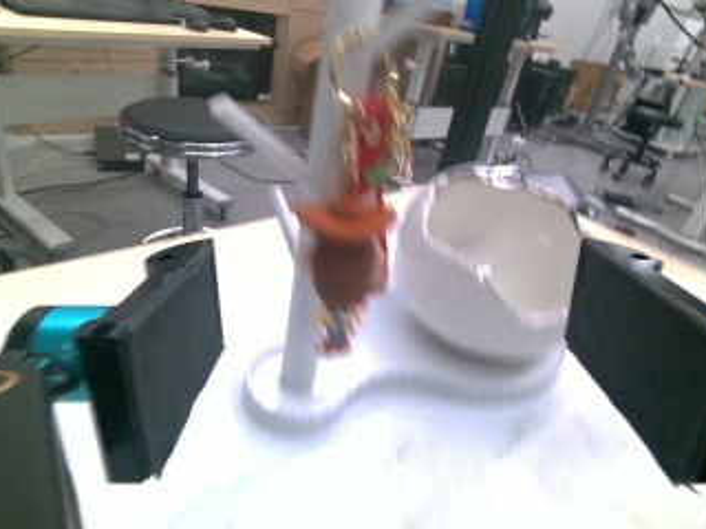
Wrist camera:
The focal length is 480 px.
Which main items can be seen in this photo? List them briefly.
White stand, hanging keychains, white bowl-like container, stool, desks, black gripper jaws
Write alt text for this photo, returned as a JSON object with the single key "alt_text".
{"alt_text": "Blurry view between two black gripper jaws of small trinkets hanging from a white stand on a table, with desks and a stool behind."}
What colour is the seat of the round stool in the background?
The stool's seat is black.
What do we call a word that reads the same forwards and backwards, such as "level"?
A word that reads the same in both directions is called a palindrome.
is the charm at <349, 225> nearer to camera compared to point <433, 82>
yes
